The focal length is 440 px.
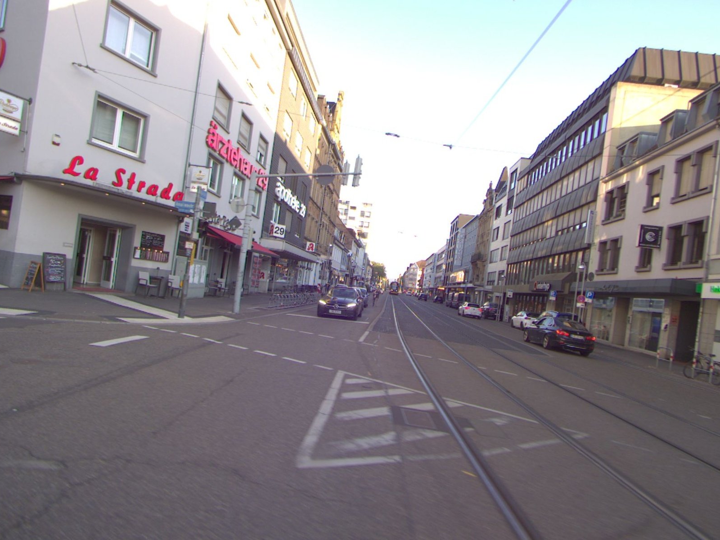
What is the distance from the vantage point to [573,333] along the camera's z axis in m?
17.8

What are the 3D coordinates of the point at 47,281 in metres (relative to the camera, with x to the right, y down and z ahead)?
(-9.58, 0.34, 13.47)

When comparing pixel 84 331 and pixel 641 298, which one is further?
pixel 641 298

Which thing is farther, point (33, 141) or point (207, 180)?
point (207, 180)

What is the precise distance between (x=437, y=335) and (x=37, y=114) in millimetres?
14826

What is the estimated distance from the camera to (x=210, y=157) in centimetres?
2072

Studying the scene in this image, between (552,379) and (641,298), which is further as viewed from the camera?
(641,298)

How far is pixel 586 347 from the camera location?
58.8 feet

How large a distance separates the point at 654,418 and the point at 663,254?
20533mm

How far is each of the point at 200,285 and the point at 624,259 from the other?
25143 millimetres

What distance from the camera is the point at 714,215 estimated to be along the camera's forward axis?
805 inches

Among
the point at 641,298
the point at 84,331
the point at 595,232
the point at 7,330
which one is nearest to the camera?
the point at 7,330

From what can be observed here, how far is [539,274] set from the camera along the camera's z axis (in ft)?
131

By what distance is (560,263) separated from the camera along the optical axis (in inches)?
1540

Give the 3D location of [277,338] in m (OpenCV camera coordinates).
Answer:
(-1.95, 1.56, 10.40)

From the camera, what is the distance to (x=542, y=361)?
1322 cm

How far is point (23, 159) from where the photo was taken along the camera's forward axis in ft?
43.1

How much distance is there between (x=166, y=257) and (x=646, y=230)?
79.5 ft

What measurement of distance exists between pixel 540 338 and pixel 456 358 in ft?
35.8

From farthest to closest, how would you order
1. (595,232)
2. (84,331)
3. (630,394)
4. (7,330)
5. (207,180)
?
1. (595,232)
2. (207,180)
3. (630,394)
4. (84,331)
5. (7,330)

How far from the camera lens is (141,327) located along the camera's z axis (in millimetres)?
9575

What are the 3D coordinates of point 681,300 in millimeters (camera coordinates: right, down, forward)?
(16136, 1481, 22439)

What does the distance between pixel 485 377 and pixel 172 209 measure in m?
12.7
